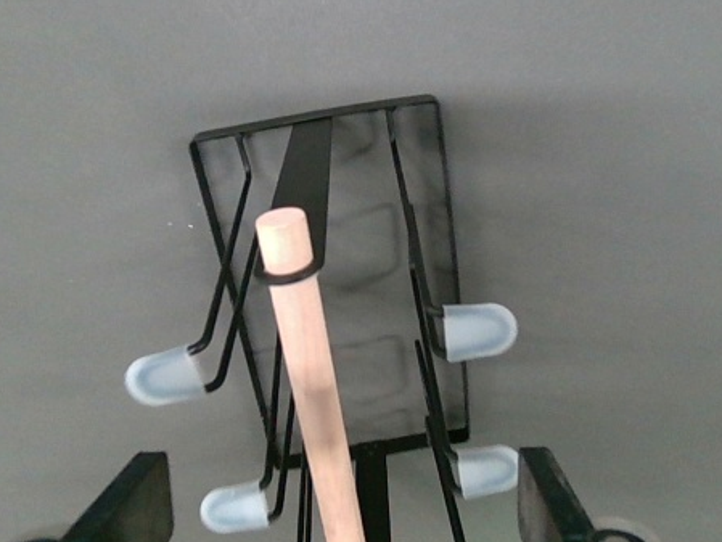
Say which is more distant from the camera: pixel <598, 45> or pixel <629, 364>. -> Pixel <629, 364> is deeper.
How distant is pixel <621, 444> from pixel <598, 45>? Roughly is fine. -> About 11 inches, straight-line.
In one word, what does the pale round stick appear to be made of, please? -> Wood
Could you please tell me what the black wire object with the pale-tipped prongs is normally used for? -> Holding or hanging things
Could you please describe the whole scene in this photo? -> A black wire rack with several prongs ending in translucent, pale bluish tips sits against a plain grey surface. A light wooden stick passes through a ring on the rack, and two dark gripper fingers show at the lower edges of the photo.
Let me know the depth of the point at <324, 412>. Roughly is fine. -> Approximately 8 inches.
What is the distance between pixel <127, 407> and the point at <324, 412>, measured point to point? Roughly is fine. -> 10 inches
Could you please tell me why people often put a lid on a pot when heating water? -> A lid traps heat and steam, so the water boils sooner.
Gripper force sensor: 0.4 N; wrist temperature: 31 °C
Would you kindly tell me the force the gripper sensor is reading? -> 0.4 N
